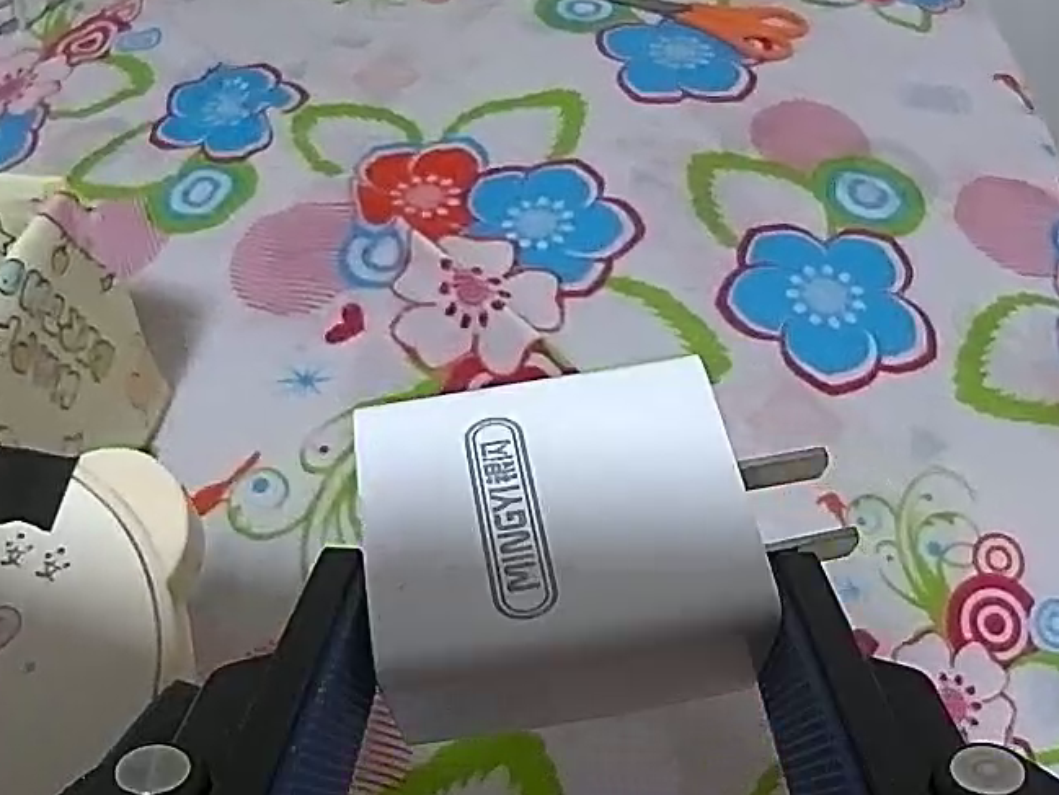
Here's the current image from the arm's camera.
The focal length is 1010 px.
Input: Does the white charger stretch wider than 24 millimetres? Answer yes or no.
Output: Yes.
